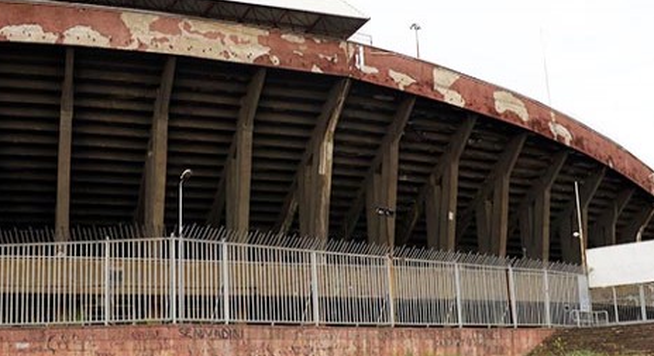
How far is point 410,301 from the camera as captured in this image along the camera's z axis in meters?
20.8

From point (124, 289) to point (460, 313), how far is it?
8428 millimetres

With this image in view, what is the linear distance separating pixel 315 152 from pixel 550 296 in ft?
24.0

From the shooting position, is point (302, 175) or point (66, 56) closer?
point (66, 56)

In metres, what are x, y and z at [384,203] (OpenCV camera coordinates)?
(1.65, 0.74, 27.32)

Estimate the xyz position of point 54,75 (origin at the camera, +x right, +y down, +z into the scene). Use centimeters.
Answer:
(-654, -247, 2218)

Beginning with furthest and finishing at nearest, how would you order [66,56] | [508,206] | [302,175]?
1. [508,206]
2. [302,175]
3. [66,56]

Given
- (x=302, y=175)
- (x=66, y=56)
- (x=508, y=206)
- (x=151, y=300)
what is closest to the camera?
(x=151, y=300)

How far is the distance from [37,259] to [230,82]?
8458mm

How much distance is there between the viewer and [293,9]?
2800 cm

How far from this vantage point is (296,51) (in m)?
23.2

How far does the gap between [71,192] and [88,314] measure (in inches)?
414

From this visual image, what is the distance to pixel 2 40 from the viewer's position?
2024 cm

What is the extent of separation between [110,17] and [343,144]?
8497mm

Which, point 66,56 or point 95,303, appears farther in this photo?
point 66,56

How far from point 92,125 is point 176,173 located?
3.17 m

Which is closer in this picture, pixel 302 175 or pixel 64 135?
pixel 64 135

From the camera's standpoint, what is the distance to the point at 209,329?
16.6 meters

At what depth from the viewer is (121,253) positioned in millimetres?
17025

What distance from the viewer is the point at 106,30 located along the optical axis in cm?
2105

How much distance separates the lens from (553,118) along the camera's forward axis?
29302 millimetres

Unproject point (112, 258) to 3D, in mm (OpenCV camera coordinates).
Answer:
(-3949, 1475, 16966)

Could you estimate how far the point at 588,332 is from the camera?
24144 mm
